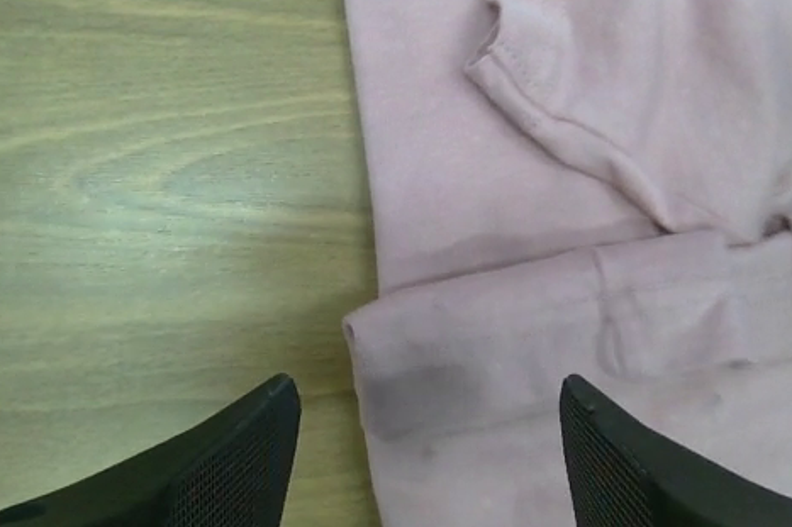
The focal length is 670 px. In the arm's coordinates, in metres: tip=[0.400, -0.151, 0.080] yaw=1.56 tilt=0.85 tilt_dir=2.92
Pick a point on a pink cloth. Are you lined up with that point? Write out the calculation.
Pink cloth: pixel (718, 72)
Spot straight below the gripper: (397, 365)
Error right in the picture ~ 0.113 m
Error up in the picture ~ 0.095 m
Picture right, in the arm's axes = (cos(yaw), sin(yaw)) = (cos(1.56), sin(1.56)) = (0.011, 1.000)
Picture up, in the arm's axes = (-sin(yaw), cos(yaw)) = (-1.000, 0.011)
Move = error right * picture right + error up * picture up = 0.113 * (0.011, 1.000) + 0.095 * (-1.000, 0.011) = (-0.094, 0.114) m
Target = tip + move = (0.400, -0.151) + (-0.094, 0.114) = (0.306, -0.037) m
Length of the move = sqrt((-0.094)**2 + 0.114**2) = 0.148 m
Lined up (within 0.02 m)? 0.148 >= 0.02, so no
